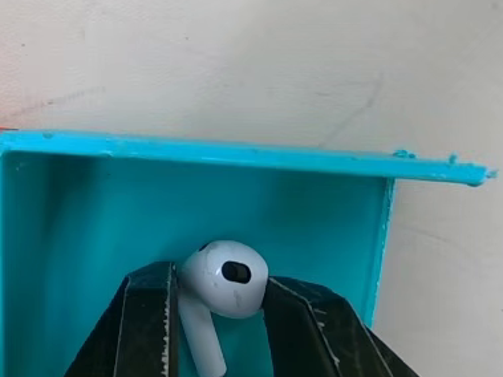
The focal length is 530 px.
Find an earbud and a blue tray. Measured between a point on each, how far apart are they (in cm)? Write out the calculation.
Earbud: pixel (224, 275), depth ≈ 9.4 cm
Blue tray: pixel (89, 209), depth ≈ 10.2 cm
Offset in the image plane ≈ 2.9 cm
Depth offset = 10.2 − 9.4 = 0.8 cm
Distance = √(offset in the image plane² + depth offset²) = √(2.9² + 0.8²) = 3.0 cm
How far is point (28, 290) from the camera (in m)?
0.09
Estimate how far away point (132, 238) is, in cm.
10.5
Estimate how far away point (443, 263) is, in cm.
11.1
